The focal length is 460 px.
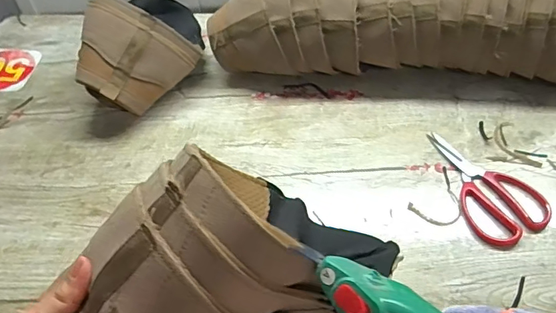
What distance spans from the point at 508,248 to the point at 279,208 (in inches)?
11.73

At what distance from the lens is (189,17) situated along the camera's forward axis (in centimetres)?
83.4

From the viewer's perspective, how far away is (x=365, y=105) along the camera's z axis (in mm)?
720

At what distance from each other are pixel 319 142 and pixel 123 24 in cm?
31.6

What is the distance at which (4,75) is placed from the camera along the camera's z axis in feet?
2.645

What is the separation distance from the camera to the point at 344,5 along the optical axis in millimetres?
670

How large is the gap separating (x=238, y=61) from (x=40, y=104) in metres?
0.317

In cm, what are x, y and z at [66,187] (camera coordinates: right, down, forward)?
(-28.2, 4.2, 63.9)

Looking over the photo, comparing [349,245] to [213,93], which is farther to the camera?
[213,93]

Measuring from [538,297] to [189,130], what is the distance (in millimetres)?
509

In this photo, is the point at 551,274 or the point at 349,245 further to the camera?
the point at 551,274

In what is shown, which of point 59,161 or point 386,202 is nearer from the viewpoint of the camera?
point 386,202

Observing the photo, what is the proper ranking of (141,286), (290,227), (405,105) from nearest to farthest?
(141,286), (290,227), (405,105)

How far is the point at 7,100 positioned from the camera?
0.763 metres

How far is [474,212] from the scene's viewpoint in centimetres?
57.6

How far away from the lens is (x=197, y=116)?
71.9cm

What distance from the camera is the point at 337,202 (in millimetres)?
597

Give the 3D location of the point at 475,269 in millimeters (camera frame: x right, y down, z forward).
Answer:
(233, 133, 528)

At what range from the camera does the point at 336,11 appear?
67.4 centimetres

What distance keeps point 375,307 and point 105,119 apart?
0.569 meters

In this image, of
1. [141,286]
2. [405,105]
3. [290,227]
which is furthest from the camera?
[405,105]

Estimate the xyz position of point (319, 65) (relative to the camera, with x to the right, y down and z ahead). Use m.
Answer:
(0.064, -0.139, 0.710)

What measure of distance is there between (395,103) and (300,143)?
17.0 centimetres
